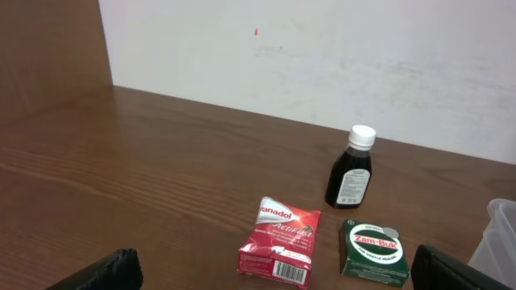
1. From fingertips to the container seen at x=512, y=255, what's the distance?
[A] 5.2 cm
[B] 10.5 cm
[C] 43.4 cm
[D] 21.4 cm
D
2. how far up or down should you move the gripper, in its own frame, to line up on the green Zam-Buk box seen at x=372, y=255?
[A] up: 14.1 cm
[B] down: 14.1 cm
B
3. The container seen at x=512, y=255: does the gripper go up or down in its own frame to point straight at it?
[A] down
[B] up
A
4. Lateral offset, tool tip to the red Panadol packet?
right: 0.7 cm
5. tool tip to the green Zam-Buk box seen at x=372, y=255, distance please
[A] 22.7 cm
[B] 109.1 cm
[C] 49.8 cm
A
